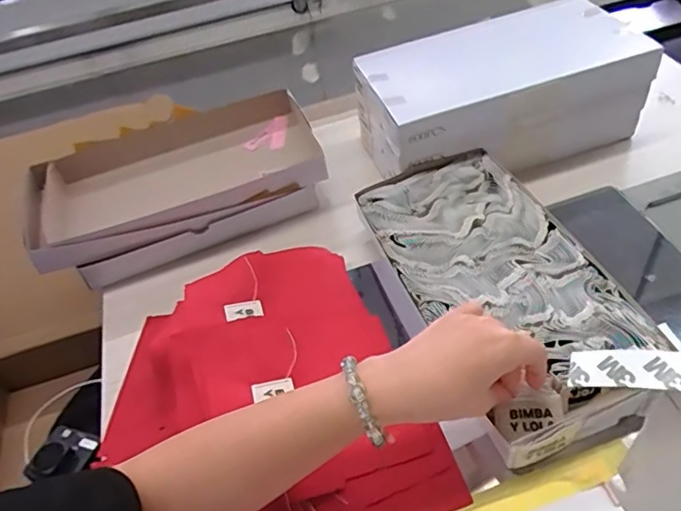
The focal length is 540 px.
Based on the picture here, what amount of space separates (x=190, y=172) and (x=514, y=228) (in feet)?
1.335

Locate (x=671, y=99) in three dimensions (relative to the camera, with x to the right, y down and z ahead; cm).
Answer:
(43.8, -20.7, 70.8)

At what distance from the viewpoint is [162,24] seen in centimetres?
104.2

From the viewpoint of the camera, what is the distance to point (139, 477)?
1.174 feet

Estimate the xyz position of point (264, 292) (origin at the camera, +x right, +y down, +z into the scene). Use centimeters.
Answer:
(-7.5, 3.7, 53.9)

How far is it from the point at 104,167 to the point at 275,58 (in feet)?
1.639

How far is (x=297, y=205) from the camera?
650 millimetres

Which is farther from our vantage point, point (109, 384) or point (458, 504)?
point (109, 384)

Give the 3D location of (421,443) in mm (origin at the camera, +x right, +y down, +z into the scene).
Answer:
(64, 148, 426)

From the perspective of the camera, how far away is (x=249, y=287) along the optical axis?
0.537m

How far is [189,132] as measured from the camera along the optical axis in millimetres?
701

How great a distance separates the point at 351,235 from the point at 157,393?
0.269 meters

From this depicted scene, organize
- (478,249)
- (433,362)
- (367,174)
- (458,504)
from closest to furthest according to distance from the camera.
(433,362)
(458,504)
(478,249)
(367,174)

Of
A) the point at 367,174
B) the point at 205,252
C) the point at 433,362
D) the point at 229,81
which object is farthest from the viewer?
the point at 229,81

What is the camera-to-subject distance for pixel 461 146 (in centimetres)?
60.1

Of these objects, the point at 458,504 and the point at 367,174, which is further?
the point at 367,174

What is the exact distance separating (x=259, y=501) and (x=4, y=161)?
26.93 inches

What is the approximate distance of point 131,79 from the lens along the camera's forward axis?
1.034 metres

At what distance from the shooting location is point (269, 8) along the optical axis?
1.082 metres

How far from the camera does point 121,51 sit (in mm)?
1040

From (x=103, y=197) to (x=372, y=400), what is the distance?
485 mm

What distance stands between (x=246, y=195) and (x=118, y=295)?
0.183m
